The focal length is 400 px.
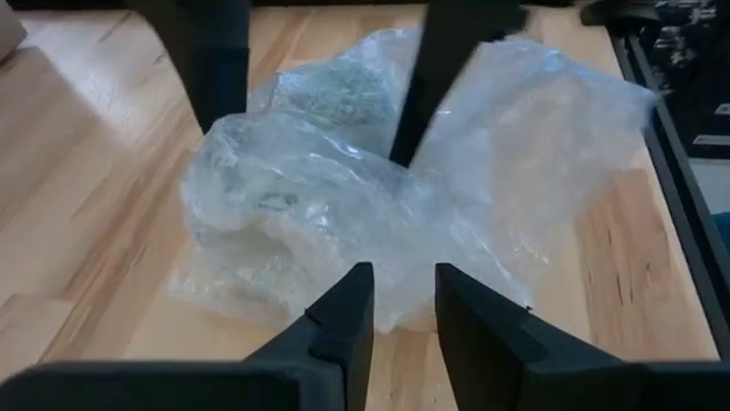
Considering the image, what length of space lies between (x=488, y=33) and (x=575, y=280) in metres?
0.134

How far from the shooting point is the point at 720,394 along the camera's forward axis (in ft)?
0.112

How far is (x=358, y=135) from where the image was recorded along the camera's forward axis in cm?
18.3

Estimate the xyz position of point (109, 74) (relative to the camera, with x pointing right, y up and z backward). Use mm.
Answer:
(-240, 122, -378)

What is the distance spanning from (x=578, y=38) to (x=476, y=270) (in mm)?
257

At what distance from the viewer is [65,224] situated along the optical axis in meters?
0.261

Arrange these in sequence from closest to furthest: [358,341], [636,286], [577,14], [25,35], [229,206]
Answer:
[358,341]
[229,206]
[636,286]
[577,14]
[25,35]

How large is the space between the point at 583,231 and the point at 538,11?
251 millimetres

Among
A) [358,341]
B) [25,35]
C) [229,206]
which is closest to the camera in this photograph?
[358,341]

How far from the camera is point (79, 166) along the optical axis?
11.71 inches

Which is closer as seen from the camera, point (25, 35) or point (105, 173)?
point (105, 173)

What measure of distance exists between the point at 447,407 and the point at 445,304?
100 millimetres

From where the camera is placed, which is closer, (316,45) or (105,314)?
(105,314)

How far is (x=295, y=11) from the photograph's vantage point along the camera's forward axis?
418mm

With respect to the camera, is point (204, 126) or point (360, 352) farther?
point (204, 126)

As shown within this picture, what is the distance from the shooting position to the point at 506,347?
0.205ft

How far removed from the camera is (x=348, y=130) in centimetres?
18.3

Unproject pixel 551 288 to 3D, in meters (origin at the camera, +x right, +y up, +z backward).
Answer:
(0.094, -0.042, -0.197)

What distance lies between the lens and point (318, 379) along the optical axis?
4.1 cm

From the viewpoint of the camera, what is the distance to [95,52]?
1.341ft

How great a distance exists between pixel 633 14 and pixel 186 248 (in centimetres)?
39.3

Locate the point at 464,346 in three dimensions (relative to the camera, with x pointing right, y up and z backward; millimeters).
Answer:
(20, -29, -81)

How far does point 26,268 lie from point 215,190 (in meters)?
0.167
